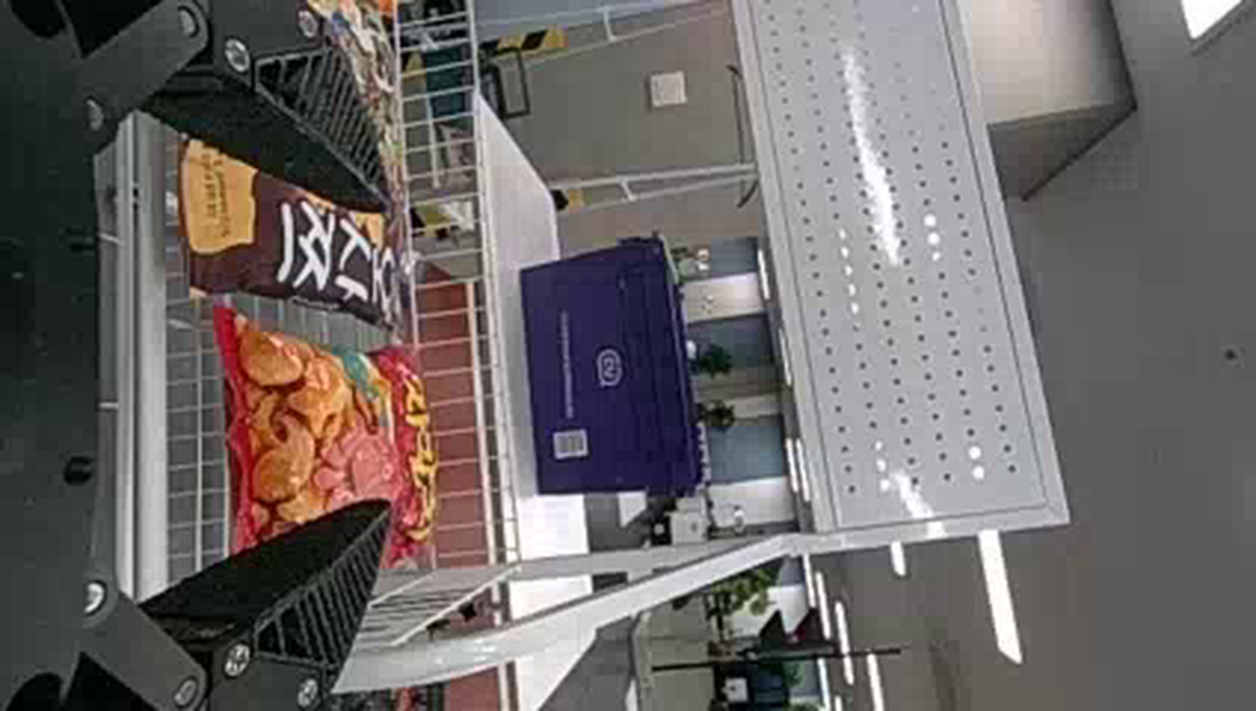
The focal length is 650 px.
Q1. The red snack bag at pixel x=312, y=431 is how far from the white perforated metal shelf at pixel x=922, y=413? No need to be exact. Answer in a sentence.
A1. The Euclidean distance from the white perforated metal shelf at pixel x=922, y=413 to the red snack bag at pixel x=312, y=431 measures 437 millimeters.

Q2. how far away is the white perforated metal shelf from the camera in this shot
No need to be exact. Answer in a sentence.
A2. The white perforated metal shelf sits 512 millimeters from the camera.

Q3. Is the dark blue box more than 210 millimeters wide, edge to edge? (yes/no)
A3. Yes

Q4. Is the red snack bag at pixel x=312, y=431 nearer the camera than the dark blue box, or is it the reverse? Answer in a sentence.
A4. Comparing the red snack bag at pixel x=312, y=431 with the dark blue box, the nearer to the camera is the red snack bag.

